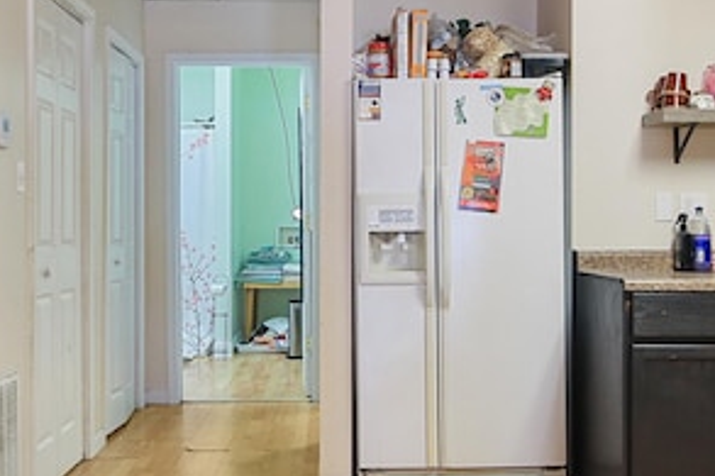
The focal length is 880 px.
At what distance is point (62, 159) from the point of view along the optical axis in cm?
373

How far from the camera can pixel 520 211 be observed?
11.4 ft

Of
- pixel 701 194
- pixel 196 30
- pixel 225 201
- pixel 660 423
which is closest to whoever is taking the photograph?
pixel 660 423

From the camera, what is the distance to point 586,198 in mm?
3610

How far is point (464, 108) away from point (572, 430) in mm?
1373

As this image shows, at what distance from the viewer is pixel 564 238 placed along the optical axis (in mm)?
3574

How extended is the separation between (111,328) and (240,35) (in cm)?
191

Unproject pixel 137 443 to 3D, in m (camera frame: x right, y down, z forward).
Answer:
(-1.09, 1.01, 4.39)

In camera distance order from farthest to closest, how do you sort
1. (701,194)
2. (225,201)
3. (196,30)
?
(225,201)
(196,30)
(701,194)

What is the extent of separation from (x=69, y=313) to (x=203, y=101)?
3507 mm

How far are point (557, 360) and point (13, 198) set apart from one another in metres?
2.12

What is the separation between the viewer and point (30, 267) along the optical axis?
10.7ft

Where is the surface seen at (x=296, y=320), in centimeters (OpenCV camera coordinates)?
(-47, 63, 677)

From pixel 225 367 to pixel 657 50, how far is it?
3.99 metres

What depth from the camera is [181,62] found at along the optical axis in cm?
528

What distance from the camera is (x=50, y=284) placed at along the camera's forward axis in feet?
11.8

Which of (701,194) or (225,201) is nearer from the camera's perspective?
(701,194)

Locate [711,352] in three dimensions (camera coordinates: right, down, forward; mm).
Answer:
(1212, 392, 3055)

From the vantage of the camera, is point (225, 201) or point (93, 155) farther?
point (225, 201)

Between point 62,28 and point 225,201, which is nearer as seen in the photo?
point 62,28

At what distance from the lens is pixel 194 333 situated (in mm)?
6846

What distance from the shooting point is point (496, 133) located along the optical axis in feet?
11.3

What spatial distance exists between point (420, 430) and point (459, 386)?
230 mm
